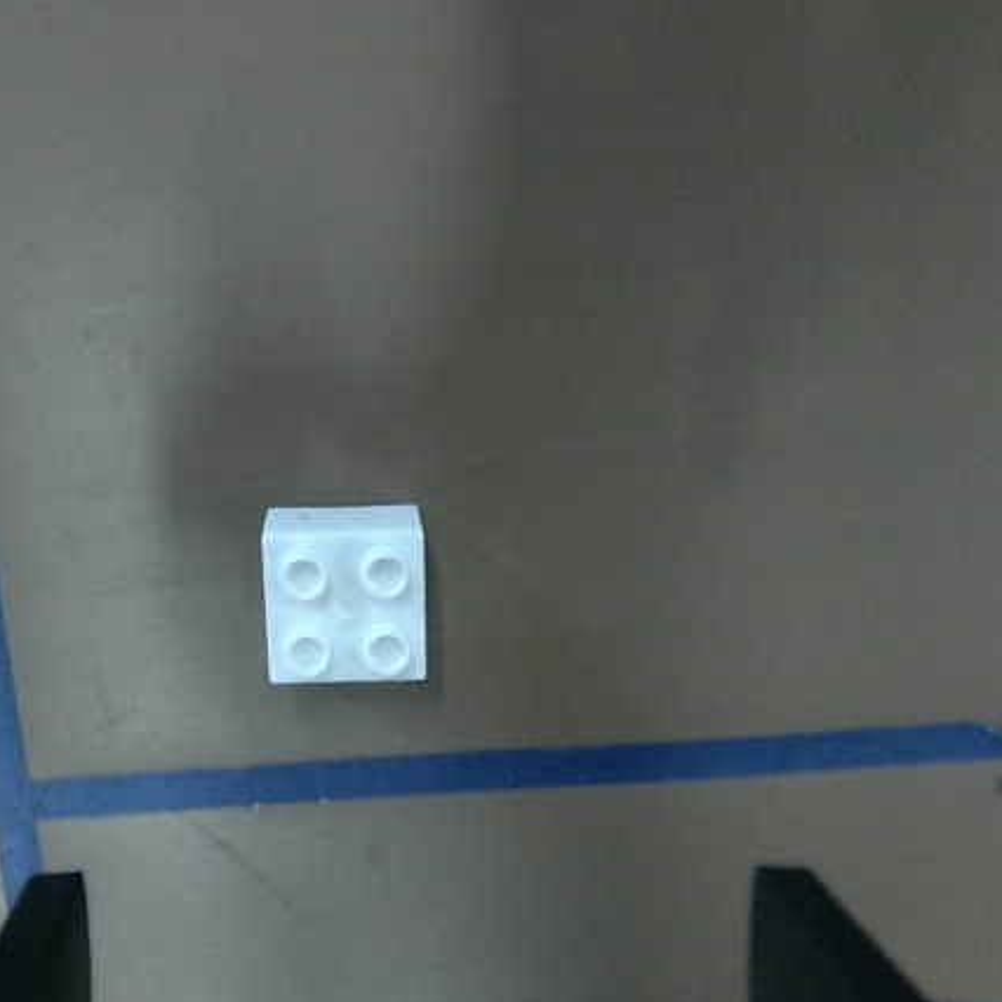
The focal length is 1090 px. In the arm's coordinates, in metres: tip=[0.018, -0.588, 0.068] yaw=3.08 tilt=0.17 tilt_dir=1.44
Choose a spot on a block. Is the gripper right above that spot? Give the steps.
Block: pixel (342, 568)
Spot straight below the gripper: (404, 692)
Error right in the picture: about -0.012 m
Error up in the picture: about 0.026 m
Picture right, in the arm's axes = (cos(yaw), sin(yaw)) = (cos(3.08), sin(3.08)) = (-0.998, 0.062)
Picture up, in the arm's axes = (-sin(yaw), cos(yaw)) = (-0.062, -0.998)
Move = error right * picture right + error up * picture up = -0.012 * (-0.998, 0.062) + 0.026 * (-0.062, -0.998) = (0.010, -0.027) m
Goal = tip + move = (0.018, -0.588) + (0.010, -0.027) = (0.028, -0.615) m
Distance to move = sqrt(0.010^2 + (-0.027)^2) = 0.029 m
Lined up (within 0.02 m)? 0.029 >= 0.02, so no
